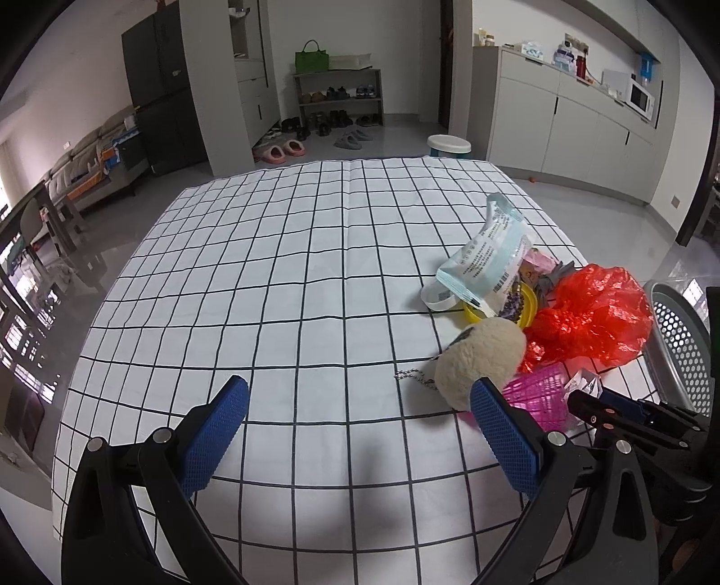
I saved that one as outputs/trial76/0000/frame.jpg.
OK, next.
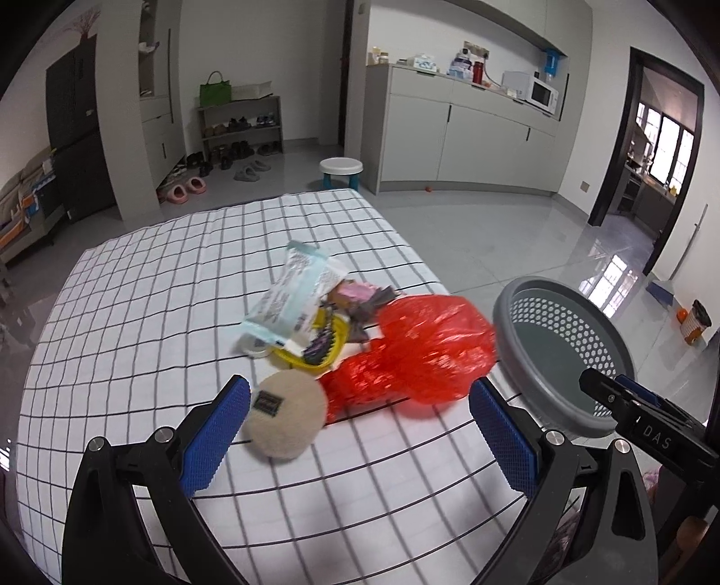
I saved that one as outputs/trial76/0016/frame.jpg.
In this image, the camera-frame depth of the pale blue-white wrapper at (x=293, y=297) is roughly 10 inches.
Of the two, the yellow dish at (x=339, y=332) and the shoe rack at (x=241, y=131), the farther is the shoe rack.
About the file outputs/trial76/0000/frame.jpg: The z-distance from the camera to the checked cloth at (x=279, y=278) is 11 inches.
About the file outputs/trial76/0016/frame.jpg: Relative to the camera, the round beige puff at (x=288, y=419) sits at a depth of 7 inches.
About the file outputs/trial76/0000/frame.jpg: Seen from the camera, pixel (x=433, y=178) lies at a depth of 17 inches.
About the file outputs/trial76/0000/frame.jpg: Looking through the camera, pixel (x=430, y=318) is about 9 inches away.
